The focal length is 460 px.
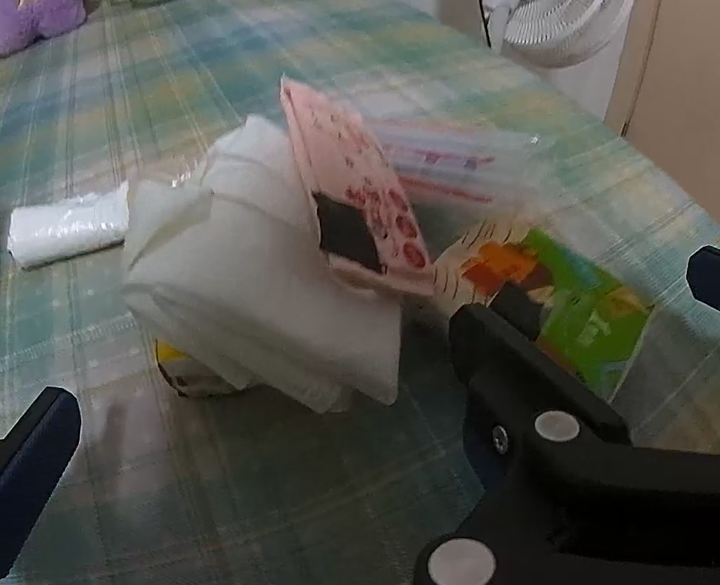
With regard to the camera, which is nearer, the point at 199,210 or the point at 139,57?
the point at 199,210

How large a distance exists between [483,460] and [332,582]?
0.201ft

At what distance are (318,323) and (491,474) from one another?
53 millimetres

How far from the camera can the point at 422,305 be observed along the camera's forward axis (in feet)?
0.47

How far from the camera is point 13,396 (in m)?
0.13

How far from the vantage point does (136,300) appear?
3.85 inches

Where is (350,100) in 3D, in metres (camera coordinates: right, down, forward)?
(-0.003, -0.109, 0.249)

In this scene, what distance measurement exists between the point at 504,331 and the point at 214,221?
71 millimetres

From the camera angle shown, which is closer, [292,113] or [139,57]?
[292,113]

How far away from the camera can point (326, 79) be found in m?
0.27

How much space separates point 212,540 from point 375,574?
0.149ft

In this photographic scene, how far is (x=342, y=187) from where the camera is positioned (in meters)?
0.13

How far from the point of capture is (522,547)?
0.161 ft

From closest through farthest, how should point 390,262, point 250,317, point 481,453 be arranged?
point 481,453 < point 250,317 < point 390,262

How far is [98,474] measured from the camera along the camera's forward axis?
0.12 m

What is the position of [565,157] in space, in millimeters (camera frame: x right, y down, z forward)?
(112, -68, 221)

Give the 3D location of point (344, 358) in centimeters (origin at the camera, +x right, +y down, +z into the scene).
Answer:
(-0.4, 1.6, 10.9)

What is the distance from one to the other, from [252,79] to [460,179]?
18.0 centimetres

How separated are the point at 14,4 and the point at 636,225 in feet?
1.92

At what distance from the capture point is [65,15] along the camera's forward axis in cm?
36.7

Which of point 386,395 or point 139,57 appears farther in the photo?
point 139,57

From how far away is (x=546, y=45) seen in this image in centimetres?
57.2

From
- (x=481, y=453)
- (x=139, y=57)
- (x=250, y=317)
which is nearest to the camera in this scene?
(x=481, y=453)
